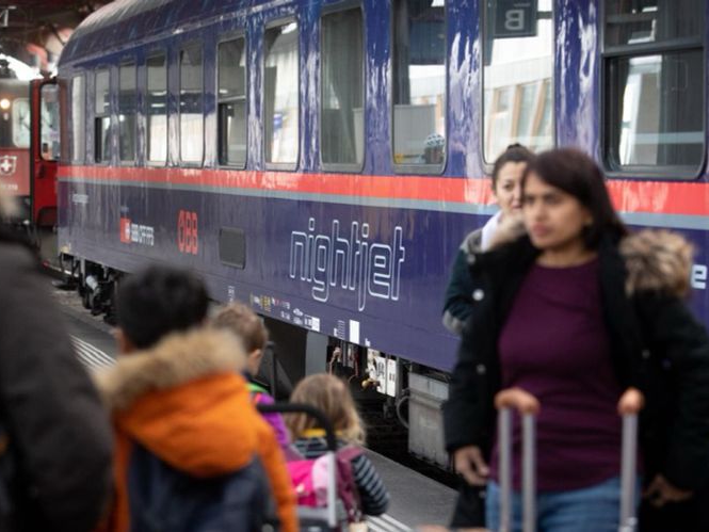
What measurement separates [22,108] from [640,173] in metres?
25.7

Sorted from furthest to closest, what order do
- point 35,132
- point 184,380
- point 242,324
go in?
1. point 35,132
2. point 242,324
3. point 184,380

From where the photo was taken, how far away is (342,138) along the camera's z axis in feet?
36.4

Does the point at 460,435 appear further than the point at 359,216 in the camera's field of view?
No

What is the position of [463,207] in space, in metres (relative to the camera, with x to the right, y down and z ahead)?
(0.54, -0.29, 9.31)

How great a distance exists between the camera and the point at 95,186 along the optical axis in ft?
61.5

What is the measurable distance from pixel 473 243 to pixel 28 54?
1769 inches

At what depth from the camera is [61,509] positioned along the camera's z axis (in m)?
3.34

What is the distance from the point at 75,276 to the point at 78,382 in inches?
732

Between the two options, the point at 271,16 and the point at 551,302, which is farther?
the point at 271,16

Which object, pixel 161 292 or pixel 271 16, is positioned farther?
pixel 271 16

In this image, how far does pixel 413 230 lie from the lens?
9923 millimetres

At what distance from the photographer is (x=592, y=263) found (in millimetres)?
4432

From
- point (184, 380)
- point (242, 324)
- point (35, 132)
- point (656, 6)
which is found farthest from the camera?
point (35, 132)

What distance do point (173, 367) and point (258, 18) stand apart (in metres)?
8.85

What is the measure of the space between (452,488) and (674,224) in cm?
350

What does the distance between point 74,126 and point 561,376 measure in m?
16.0

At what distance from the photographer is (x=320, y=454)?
18.3ft

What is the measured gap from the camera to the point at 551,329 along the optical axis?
4361mm

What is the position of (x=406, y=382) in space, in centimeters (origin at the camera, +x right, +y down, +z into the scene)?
(30, 67, 1079)

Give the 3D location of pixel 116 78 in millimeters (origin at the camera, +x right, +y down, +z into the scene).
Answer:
(-2226, -1756, 17553)

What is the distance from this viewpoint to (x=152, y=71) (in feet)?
52.2

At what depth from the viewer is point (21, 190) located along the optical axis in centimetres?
3145
